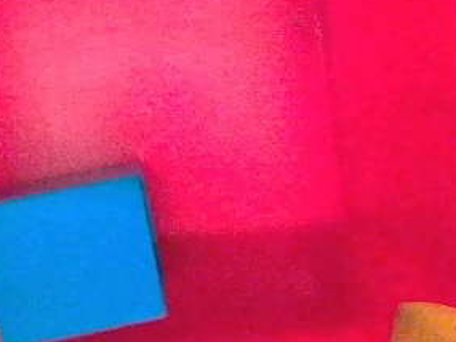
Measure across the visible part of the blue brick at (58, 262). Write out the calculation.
True size ≈ 3.2 cm
Edge pixels: (44, 193), (75, 338)
Apparent size = √((75 − 44)² + (338 − 193)²) = 148 px
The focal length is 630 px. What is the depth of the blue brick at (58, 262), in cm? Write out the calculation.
Depth = focal length × true size / apparent size = 630 × 3.2 / 148 = 13.6 cm
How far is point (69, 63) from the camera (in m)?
0.165
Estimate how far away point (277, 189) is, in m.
0.166
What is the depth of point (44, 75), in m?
0.165
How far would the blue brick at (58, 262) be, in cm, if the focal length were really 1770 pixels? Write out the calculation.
Depth = focal length × true size / apparent size = 1770 × 3.2 / 148 = 38.3 cm
